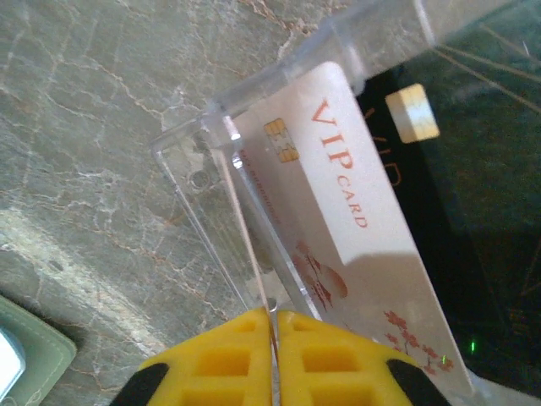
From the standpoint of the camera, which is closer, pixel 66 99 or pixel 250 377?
pixel 250 377

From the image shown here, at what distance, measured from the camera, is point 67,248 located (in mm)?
131

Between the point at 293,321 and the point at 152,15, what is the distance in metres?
0.116

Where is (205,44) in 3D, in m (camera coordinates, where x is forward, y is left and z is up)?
(0.124, 0.026, 0.059)

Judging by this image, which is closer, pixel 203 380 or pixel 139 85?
pixel 203 380

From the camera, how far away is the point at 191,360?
0.218ft

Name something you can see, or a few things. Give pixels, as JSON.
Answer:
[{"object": "clear stand", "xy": [190, 169]}, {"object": "credit cards", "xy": [338, 194]}]

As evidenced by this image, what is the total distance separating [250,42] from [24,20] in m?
0.080

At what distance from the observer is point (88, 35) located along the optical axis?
0.119 m

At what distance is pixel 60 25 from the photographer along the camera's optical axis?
0.117m

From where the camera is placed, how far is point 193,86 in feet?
0.414

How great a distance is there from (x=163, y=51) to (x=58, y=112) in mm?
45

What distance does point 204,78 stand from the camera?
126 millimetres

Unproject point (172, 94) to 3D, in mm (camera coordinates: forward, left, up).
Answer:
(126, 39, 40)

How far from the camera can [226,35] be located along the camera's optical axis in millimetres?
124

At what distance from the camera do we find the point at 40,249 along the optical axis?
13.0 centimetres

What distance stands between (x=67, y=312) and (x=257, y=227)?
0.285ft

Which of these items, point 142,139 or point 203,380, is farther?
point 142,139
